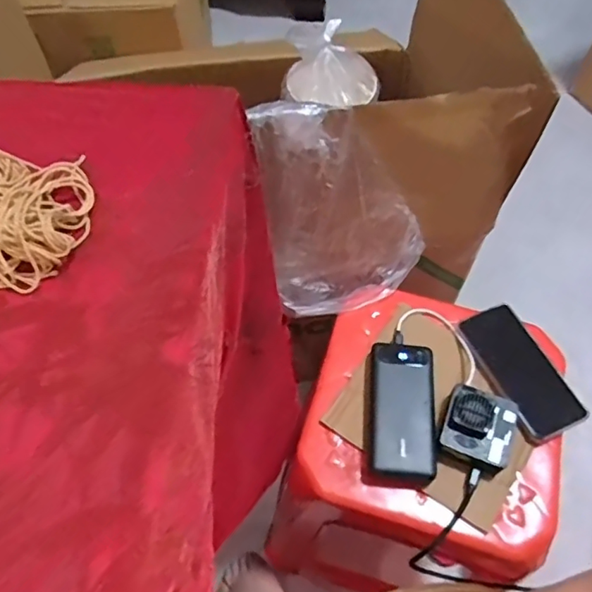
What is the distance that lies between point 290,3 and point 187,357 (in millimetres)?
1895

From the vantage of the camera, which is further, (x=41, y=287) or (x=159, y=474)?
(x=41, y=287)

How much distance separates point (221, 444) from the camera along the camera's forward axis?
664 millimetres

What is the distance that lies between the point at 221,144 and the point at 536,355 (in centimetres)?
46.5

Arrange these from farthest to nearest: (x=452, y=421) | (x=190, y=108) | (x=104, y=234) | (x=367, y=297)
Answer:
(x=367, y=297) > (x=452, y=421) > (x=190, y=108) > (x=104, y=234)

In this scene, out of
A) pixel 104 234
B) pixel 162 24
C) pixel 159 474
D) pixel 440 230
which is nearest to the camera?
pixel 159 474

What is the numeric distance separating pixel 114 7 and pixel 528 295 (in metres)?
1.17

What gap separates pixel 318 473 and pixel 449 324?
250mm

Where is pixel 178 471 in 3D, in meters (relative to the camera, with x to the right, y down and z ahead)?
(-0.060, 0.089, 0.273)

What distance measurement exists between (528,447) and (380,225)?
325 millimetres

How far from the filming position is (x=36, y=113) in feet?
1.33

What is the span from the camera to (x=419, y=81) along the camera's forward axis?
3.517 feet

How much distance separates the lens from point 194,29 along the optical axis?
1.27 metres

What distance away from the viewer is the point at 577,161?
1.30 m

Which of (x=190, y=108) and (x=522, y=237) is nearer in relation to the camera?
(x=190, y=108)

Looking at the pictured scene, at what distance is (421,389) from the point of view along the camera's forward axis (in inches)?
23.90

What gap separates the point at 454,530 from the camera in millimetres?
573

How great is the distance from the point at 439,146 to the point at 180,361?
51.2 centimetres

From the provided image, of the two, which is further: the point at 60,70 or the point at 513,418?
the point at 60,70

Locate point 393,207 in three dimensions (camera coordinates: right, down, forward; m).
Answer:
(0.126, -0.115, 0.694)

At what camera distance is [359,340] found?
690 mm

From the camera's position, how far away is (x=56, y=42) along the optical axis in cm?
137.8

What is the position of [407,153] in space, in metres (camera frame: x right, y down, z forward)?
(0.144, -0.185, 0.697)
